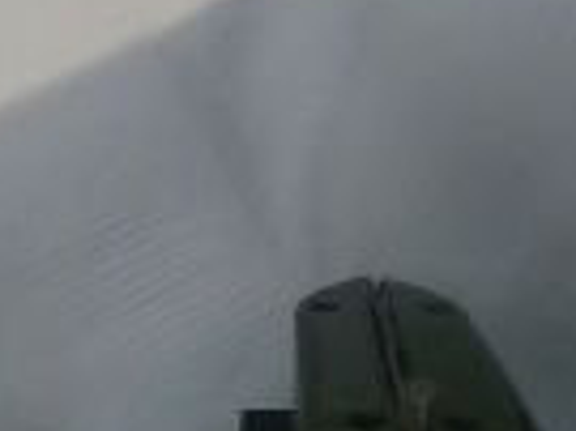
Tell me if the spot at pixel (514, 10) is nearer to the camera than 0.23 m. Return a boolean.

true

For this photo, is the spot at pixel (236, 87) or the spot at pixel (573, 377) closer to the camera?

the spot at pixel (573, 377)

Less than 0.1 m between the lens and the spot at pixel (279, 10)? Return a boolean.

false

What depth would a depth sensor at the camera report for the spot at pixel (138, 424) (m)?

0.11 m

